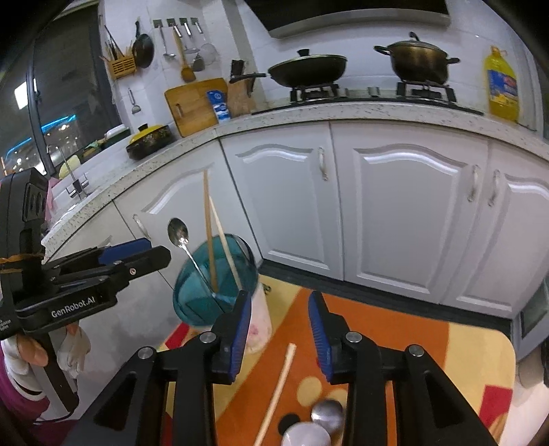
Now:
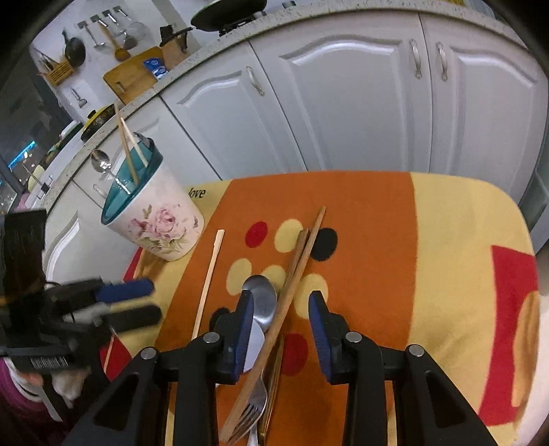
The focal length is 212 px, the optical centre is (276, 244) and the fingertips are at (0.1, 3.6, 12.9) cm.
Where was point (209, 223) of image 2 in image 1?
[277, 330]
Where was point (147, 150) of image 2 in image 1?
[234, 246]
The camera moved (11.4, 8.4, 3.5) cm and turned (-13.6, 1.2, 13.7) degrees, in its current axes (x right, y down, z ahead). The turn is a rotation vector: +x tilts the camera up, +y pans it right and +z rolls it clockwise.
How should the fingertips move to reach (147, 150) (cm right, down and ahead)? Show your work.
Same point in image 1: (234, 246)
Lens distortion: too large to triangulate
Estimated depth ~ 23.2 cm
Right of the camera ~ -17.7 cm
Down from the camera ~ -12.9 cm
Offset = (right, down, depth) - fingertips = (-17.7, -12.9, 23.2) - (0.1, 3.6, 12.9) = (-17.8, -16.5, 10.3) cm
If I closed now, would that point be between the fingertips? no
